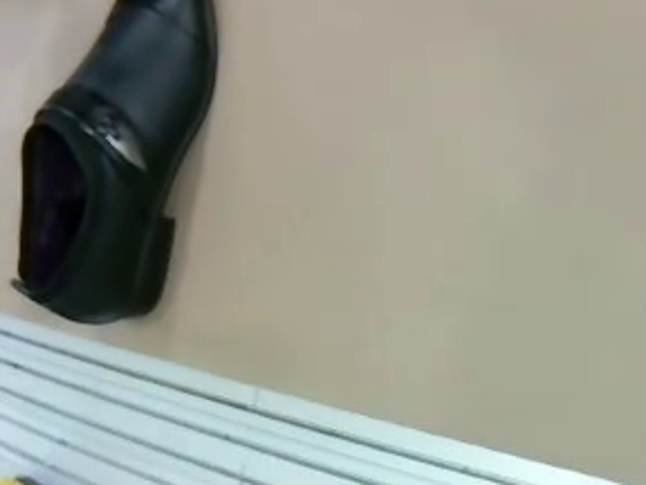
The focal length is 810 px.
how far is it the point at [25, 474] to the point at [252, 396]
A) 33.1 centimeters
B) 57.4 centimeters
A
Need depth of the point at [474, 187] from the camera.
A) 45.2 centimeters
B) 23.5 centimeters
A
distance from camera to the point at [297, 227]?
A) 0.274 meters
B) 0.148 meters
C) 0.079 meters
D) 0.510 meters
D
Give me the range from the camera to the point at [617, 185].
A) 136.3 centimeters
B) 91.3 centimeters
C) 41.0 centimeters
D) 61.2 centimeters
C
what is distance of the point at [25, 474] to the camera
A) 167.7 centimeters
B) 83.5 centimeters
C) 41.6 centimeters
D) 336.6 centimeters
B
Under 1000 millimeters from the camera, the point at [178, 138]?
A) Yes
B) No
A
